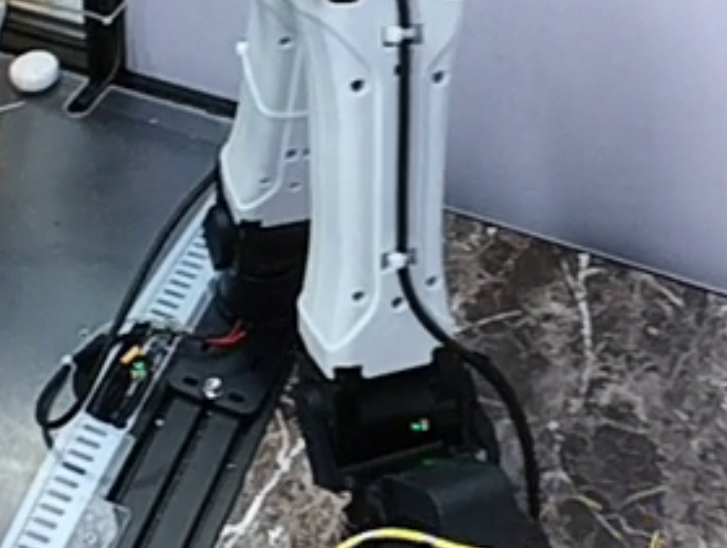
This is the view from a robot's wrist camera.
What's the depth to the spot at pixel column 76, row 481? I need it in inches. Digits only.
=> 22.3
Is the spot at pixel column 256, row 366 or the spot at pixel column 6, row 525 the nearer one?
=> spot at pixel column 6, row 525
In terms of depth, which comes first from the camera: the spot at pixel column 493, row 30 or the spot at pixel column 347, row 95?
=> spot at pixel column 347, row 95
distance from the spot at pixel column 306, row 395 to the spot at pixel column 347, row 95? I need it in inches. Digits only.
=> 5.8
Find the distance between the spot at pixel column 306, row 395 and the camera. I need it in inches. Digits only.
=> 16.4
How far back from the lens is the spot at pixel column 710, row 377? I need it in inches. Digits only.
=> 27.0
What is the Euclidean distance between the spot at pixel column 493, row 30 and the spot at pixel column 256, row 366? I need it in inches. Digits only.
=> 12.6
